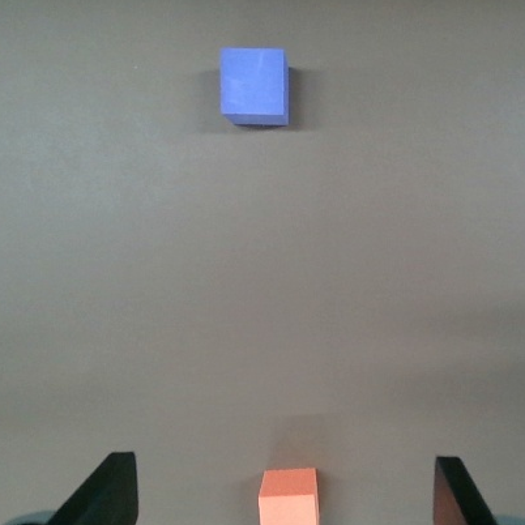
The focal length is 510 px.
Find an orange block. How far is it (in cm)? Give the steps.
Location: (287, 509)
Edge pixels: (259, 511), (319, 508)
Size in the image = sqrt((319 - 259)**2 + (511 - 508)**2) = 60 px
Real size ~ 6.4 cm
Depth = focal length * real size / size in the image = 510 * 6.4 / 60 = 54.4 cm
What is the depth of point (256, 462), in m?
0.591
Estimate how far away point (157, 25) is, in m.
0.517
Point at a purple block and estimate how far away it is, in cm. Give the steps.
Location: (254, 85)
Edge pixels: (254, 48), (254, 126)
Size in the image = 126 - 48 = 78 px
Real size ~ 7.1 cm
Depth = focal length * real size / size in the image = 510 * 7.1 / 78 = 46.4 cm
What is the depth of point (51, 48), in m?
0.520
